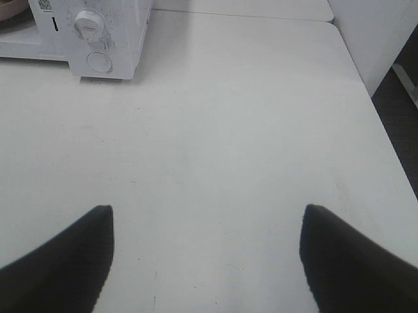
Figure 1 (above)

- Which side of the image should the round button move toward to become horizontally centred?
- right
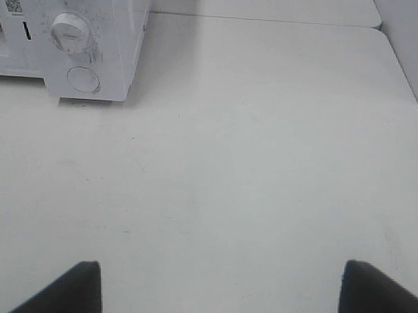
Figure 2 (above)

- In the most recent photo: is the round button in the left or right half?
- left
